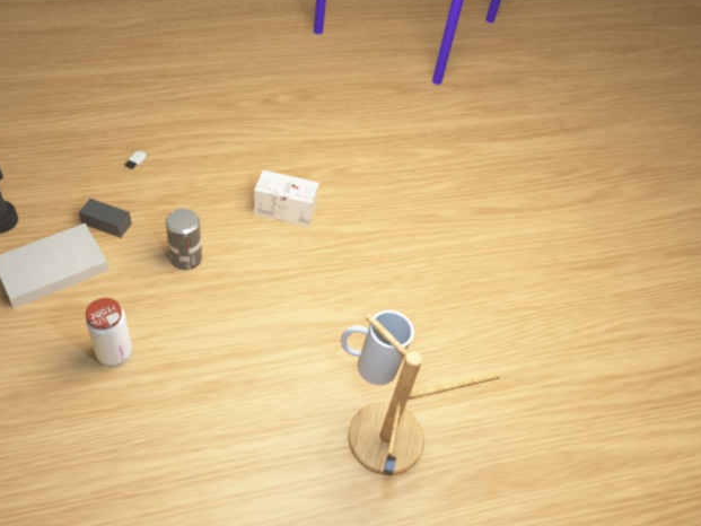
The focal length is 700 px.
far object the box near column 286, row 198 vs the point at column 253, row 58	point at column 253, row 58
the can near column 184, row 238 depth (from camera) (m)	1.33
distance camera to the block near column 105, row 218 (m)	1.42
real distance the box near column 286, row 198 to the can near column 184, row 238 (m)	0.25
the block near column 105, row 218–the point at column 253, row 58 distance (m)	0.70
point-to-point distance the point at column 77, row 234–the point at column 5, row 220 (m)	0.15
